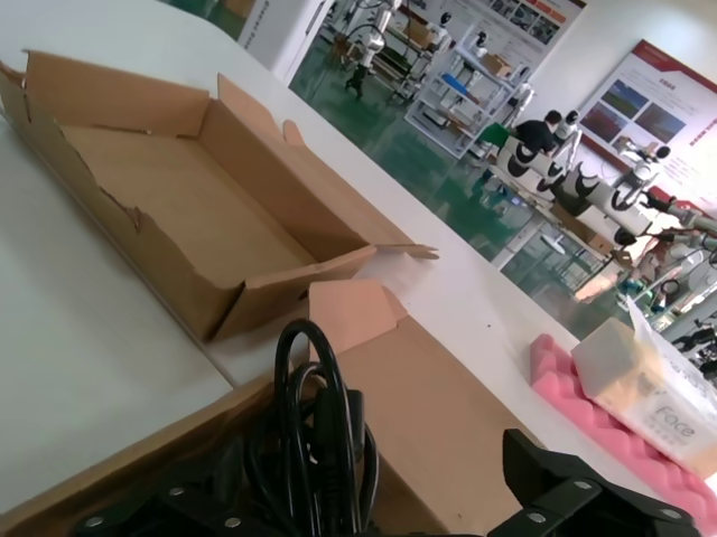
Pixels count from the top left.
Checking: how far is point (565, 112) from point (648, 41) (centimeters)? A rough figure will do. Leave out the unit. 116
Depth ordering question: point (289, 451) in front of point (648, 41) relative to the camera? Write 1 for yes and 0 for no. 1
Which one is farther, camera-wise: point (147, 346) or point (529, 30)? point (529, 30)
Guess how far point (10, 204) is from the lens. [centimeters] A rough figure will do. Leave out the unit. 27
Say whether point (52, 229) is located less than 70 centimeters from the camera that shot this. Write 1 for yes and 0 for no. 1
